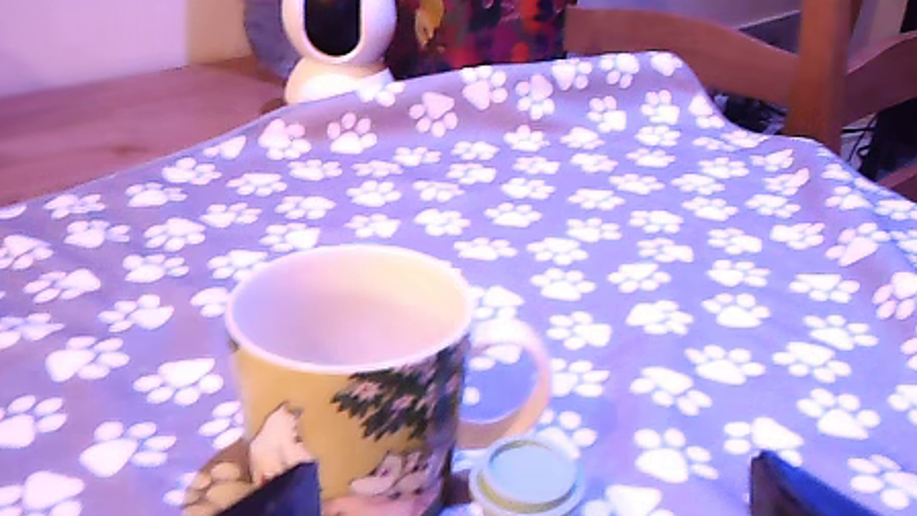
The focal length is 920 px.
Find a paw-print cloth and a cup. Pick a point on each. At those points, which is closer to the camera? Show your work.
Paw-print cloth: at (735, 297), depth ≈ 48.3 cm
Cup: at (353, 338), depth ≈ 35.4 cm
Comparison: 35.4 < 48.3
Closer: cup
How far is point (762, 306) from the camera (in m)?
0.48
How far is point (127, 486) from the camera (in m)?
0.34
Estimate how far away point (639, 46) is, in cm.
85.6
